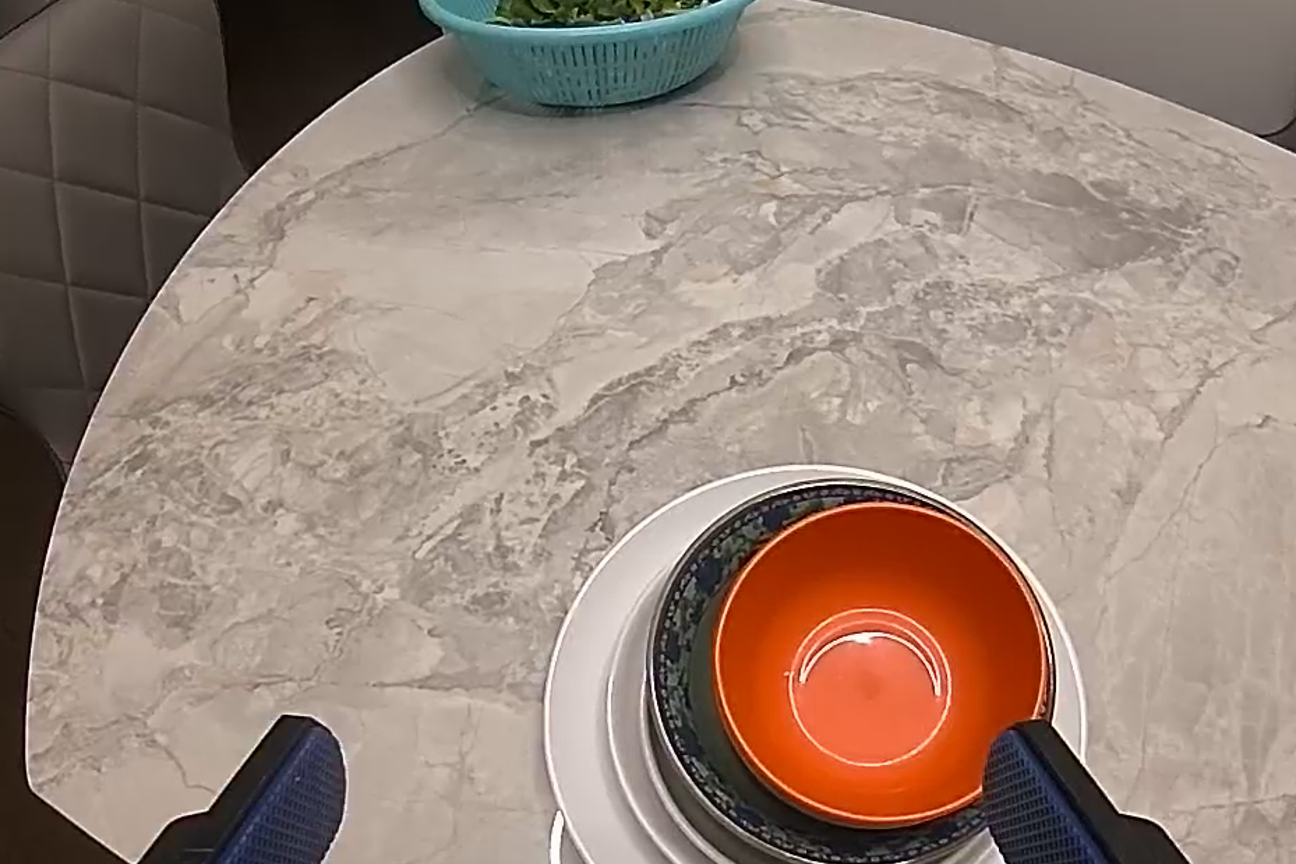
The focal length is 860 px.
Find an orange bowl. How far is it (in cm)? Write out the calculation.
Pixel: (878, 666)
Edges: (778, 790), (974, 529)
Apparent size = √((974 − 778)² + (790 − 529)²) = 326 px
True size ≈ 11.3 cm
Depth = focal length × true size ÷ apparent size = 860 × 11.3 ÷ 326 = 29.8 cm
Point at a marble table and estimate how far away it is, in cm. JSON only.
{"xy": [689, 268], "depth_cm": 48.7}
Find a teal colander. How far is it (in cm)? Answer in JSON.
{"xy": [599, 4], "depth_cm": 61.7}
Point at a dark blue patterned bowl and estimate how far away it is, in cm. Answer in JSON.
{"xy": [689, 658], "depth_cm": 29.2}
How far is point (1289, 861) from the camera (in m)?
0.298
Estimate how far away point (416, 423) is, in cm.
43.3
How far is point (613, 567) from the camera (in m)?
0.361
